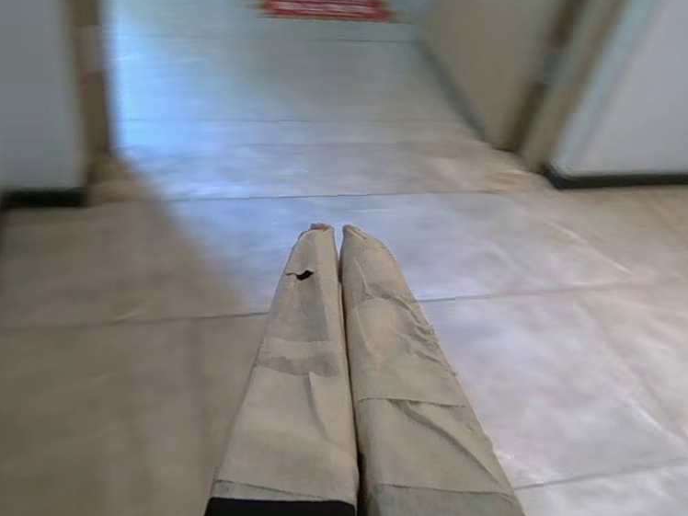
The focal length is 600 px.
Prompt: distance from camera to the point at (43, 357)?
1: 248 mm
2: 480 mm
3: 931 mm
4: 1803 mm
Response: 3

Prompt: Check whether the point at (544, 463) lies at a greater depth than the point at (163, 275).
1: Yes
2: No
Response: 2

Prompt: How far away from the viewer does the point at (39, 248) sit?
1: 1120 mm
2: 2412 mm
Response: 1

